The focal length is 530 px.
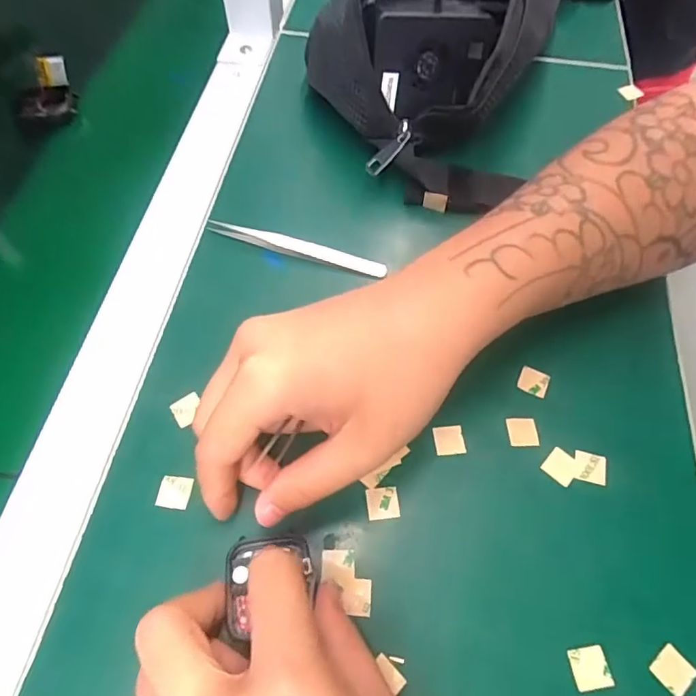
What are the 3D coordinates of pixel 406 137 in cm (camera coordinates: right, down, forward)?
(3.9, -14.1, 35.1)

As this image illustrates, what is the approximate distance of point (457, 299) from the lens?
0.221 meters

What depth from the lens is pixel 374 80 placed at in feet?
1.091

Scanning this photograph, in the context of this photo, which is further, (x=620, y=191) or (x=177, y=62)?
(x=177, y=62)

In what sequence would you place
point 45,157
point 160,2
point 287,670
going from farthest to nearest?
point 45,157, point 160,2, point 287,670

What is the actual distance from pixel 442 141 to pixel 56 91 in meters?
0.300

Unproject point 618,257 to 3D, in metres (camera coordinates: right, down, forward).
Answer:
(0.137, -0.046, 0.266)

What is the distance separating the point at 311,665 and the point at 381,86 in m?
0.325

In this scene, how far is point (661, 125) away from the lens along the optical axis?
27.6 centimetres

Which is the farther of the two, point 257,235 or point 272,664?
point 257,235

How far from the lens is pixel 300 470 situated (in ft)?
0.728

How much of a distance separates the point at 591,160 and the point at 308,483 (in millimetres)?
217

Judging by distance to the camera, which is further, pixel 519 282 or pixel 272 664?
pixel 519 282

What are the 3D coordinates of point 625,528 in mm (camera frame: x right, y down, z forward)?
(135, 88, 257)

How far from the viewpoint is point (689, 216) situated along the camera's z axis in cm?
27.2

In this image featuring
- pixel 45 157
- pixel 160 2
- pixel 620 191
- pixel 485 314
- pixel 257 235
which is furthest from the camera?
pixel 45 157

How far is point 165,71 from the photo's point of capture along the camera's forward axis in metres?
0.637

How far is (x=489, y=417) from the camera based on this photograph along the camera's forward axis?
0.283 meters

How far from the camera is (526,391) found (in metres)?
0.291

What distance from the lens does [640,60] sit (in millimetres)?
897

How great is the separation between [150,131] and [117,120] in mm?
42

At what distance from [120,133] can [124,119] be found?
0.026m

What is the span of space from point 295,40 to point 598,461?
0.418 metres
